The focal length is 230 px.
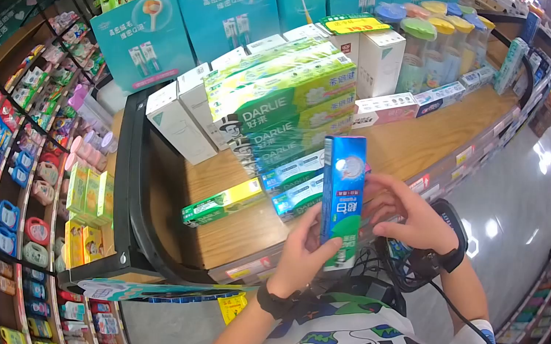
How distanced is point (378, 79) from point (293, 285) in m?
0.45

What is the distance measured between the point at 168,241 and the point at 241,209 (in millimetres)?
210

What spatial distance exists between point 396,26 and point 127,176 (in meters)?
0.67

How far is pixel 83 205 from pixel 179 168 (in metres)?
0.33

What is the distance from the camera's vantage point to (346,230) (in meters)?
0.30

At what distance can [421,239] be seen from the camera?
270mm

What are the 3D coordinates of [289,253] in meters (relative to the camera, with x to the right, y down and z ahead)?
(0.020, 0.116, 0.305)

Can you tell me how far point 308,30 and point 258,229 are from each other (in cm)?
43.0

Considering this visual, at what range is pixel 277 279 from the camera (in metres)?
0.31

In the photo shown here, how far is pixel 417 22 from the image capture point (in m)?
0.33

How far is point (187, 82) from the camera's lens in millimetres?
402

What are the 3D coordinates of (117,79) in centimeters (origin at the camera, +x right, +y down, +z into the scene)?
(-40.1, -22.9, 43.1)

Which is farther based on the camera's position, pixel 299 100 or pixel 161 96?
pixel 161 96

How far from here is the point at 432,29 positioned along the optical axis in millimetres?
307

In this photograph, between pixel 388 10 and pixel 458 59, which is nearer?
pixel 388 10

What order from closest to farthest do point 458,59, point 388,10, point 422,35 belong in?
point 422,35 → point 388,10 → point 458,59

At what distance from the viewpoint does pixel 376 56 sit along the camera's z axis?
0.38 metres

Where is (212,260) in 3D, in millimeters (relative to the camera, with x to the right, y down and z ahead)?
(-134, 186, 438)

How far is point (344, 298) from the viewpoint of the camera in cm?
45.8

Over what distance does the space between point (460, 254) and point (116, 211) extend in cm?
57.4

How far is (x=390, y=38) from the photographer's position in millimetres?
354

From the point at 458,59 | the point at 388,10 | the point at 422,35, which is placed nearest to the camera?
the point at 422,35

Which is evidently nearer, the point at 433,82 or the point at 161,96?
the point at 161,96
